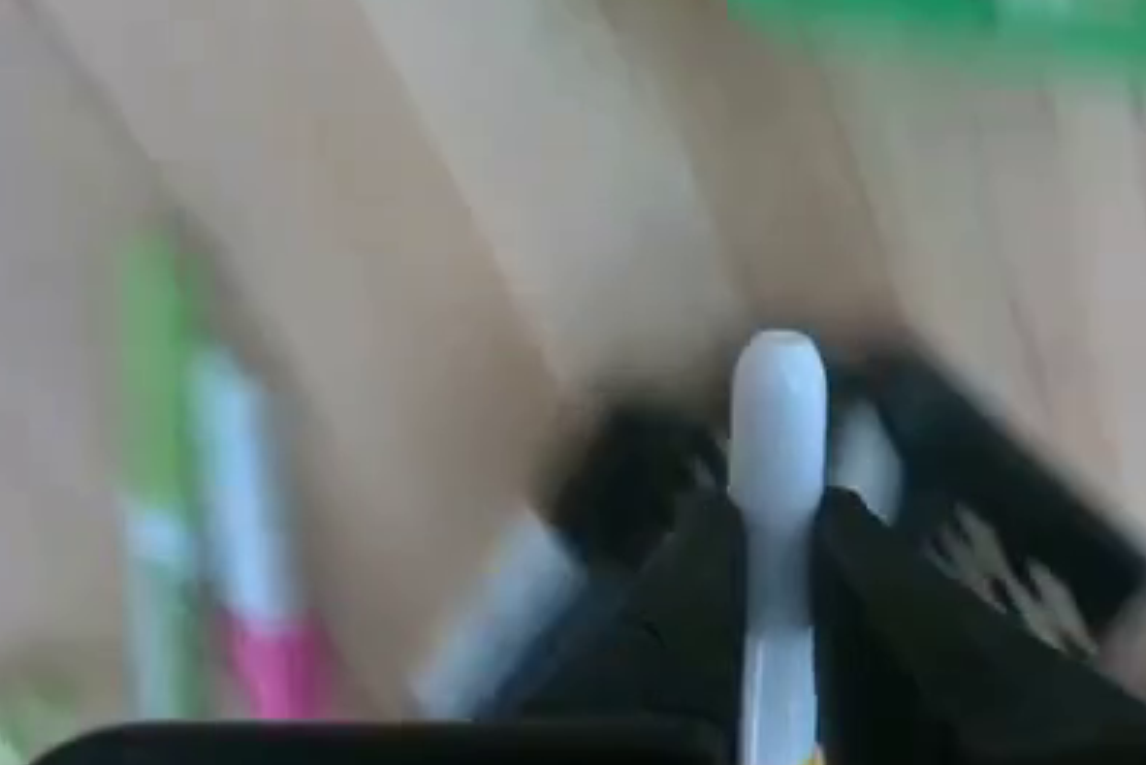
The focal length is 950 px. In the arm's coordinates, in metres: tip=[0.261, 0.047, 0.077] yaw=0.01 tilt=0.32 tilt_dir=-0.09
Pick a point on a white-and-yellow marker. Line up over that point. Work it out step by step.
White-and-yellow marker: at (775, 429)
Spot straight below the gripper: (593, 284)
Error right in the picture ≈ -0.004 m
Error up in the picture ≈ 0.016 m (as if seen from straight overhead; perspective puts the point's pixel below the landing spot)
Picture right, in the arm's axes = (cos(yaw), sin(yaw)) = (cos(0.01), sin(0.01)) = (1.000, 0.010)
Picture up, in the arm's axes = (-sin(yaw), cos(yaw)) = (-0.010, 1.000)
Move = error right × picture right + error up × picture up = -0.004 × (1.000, 0.010) + 0.016 × (-0.010, 1.000) = (-0.004, 0.016) m
Target = tip + move = (0.261, 0.047) + (-0.004, 0.016) = (0.257, 0.063) m
Length of the move = √((-0.004)² + 0.016²) = 0.016 m
Lined up already (within 0.02 m)? 0.016 < 0.02, so yes
